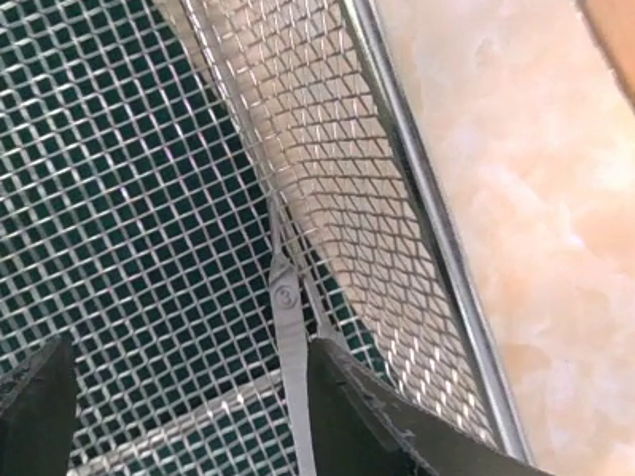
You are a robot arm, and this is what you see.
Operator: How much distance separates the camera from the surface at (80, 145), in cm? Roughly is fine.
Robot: Roughly 19 cm
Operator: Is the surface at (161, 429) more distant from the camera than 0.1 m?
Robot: Yes
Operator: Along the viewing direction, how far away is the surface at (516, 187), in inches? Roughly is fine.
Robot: Roughly 9 in
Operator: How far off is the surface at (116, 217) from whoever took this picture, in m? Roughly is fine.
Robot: Roughly 0.19 m
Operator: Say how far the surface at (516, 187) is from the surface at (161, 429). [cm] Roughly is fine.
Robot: Roughly 14 cm
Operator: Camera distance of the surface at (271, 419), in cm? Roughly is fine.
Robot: Roughly 21 cm
